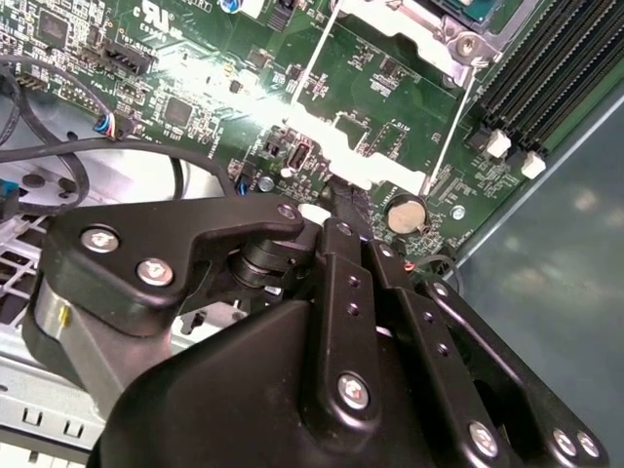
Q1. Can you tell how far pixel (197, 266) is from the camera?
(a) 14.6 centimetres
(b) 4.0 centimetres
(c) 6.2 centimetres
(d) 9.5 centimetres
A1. (d)

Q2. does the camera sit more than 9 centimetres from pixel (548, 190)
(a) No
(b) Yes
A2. (b)

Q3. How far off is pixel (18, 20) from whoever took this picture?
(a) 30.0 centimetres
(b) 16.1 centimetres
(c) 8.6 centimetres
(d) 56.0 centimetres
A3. (b)

